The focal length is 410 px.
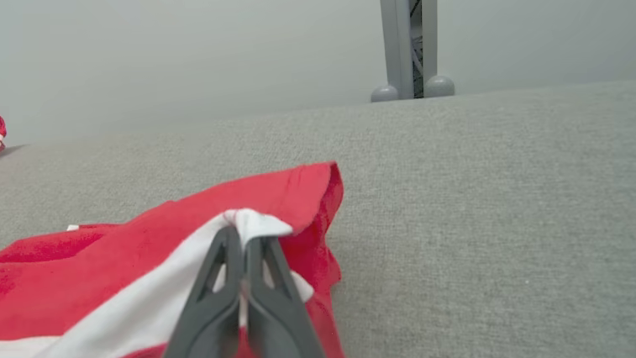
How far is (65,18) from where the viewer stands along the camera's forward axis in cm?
59.2

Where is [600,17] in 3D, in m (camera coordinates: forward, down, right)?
(0.513, -0.181, 0.311)

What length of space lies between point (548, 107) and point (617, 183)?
0.091 meters

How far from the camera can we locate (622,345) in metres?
0.163

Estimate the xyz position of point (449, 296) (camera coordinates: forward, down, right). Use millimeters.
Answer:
(187, 48, 53)

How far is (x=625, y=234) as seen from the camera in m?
0.203

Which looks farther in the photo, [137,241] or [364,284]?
[364,284]

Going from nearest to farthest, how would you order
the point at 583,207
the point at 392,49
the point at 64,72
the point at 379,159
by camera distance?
the point at 583,207 < the point at 379,159 < the point at 392,49 < the point at 64,72

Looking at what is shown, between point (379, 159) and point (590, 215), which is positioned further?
point (379, 159)

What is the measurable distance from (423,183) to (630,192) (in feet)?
0.302

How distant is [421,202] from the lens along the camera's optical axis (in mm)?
236

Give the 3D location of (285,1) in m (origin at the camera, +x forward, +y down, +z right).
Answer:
(0.540, -0.233, -0.042)

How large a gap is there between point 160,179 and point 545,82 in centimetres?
50.0

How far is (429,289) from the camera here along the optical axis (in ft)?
0.624

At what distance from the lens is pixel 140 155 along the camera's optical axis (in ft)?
1.114

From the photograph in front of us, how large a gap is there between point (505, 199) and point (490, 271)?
51mm

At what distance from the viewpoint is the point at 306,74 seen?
605 mm

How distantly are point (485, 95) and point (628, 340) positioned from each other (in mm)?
213

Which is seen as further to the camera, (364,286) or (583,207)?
(583,207)

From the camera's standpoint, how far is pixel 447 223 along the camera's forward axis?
22.1cm

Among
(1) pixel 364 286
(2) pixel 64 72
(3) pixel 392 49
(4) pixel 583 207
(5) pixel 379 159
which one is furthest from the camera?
(2) pixel 64 72

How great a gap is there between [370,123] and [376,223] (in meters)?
0.114

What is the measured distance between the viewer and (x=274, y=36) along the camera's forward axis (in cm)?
57.3
